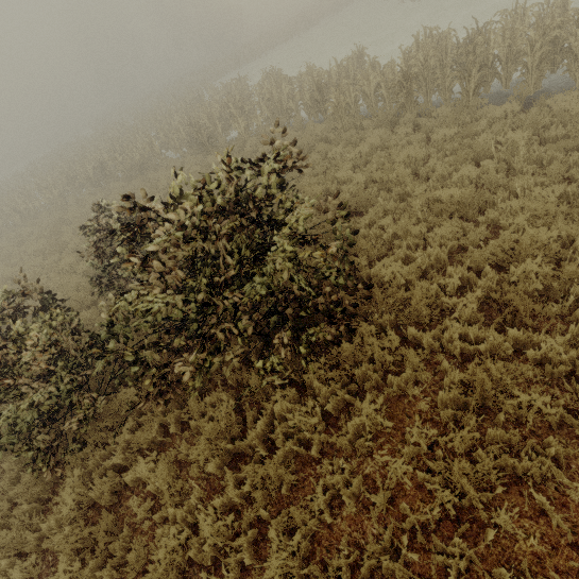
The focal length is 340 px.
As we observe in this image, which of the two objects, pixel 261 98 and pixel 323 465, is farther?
pixel 261 98

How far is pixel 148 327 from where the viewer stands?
5316 mm

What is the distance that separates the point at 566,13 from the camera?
9.36 metres

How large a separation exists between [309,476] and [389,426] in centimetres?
130

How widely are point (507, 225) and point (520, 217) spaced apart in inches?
10.7

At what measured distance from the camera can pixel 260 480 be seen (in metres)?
4.76

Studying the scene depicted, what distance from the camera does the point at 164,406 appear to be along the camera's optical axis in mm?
6189

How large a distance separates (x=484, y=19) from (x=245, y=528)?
23.9 metres

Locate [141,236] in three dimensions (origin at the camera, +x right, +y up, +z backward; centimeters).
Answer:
(-252, 91, -559)

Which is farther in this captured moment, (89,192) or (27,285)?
(89,192)

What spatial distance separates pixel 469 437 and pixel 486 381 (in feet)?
2.25

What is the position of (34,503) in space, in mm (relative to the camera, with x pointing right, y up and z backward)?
(-4490, -3729, -5954)

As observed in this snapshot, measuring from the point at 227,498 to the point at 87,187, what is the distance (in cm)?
2348

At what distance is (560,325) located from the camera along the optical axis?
4935 millimetres

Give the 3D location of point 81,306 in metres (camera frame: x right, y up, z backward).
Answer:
(-6.31, -0.49, -9.98)

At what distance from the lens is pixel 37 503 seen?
5.99 metres

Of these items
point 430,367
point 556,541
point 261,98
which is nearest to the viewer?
point 556,541

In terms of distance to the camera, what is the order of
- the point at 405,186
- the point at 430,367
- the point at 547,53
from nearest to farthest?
the point at 430,367 < the point at 405,186 < the point at 547,53

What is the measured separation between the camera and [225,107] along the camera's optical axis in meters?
17.1

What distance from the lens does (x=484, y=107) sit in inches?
364

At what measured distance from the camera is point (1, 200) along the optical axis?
2411 cm

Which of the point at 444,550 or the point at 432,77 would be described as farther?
the point at 432,77

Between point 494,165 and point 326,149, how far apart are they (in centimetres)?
546
